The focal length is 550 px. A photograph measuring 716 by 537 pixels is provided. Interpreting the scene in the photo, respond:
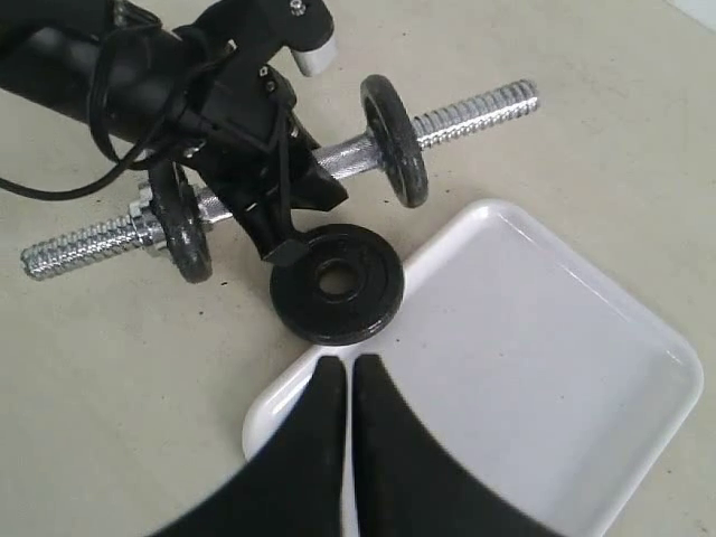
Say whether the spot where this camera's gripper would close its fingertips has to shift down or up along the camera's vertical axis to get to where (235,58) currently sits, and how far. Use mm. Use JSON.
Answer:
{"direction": "up", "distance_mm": 119}

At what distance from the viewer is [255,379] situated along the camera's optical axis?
1.183 feet

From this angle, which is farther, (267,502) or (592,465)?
(592,465)

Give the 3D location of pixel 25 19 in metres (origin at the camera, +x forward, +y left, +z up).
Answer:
(0.209, 0.124, 0.085)

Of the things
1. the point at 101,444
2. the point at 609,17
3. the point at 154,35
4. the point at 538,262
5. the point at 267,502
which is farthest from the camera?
the point at 609,17

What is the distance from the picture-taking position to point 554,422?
1.167 feet

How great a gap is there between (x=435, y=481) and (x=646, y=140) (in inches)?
18.60

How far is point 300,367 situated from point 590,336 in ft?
0.656

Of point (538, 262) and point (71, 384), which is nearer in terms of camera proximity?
point (71, 384)

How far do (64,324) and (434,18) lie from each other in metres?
0.404

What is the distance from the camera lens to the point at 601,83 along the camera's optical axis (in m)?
0.491

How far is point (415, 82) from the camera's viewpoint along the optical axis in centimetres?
48.2

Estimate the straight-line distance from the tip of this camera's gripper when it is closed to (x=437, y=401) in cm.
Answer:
25.4

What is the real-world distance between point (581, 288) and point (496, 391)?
0.336 feet

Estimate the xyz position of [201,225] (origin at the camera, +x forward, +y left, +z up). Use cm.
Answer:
(30.2, 8.4, 1.1)

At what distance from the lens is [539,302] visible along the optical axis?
15.47 inches

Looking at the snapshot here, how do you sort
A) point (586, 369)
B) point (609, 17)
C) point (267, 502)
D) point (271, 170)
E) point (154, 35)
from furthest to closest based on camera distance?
1. point (609, 17)
2. point (586, 369)
3. point (271, 170)
4. point (154, 35)
5. point (267, 502)

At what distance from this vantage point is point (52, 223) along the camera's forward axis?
40.4 cm

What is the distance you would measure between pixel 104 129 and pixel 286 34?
9.6 centimetres

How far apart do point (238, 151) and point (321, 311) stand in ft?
0.421

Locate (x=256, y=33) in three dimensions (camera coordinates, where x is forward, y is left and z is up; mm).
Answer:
(262, 47, 100)

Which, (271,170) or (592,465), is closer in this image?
(271,170)

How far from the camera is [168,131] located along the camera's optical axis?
255 mm

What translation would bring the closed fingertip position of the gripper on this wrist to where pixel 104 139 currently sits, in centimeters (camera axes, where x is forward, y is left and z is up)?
(12.4, 11.0, 7.9)

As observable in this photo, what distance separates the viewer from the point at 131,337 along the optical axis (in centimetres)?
36.9

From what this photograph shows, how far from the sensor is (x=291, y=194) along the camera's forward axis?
12.42 inches

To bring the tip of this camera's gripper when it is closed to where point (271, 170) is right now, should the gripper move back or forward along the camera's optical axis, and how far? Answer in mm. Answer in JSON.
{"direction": "forward", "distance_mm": 169}
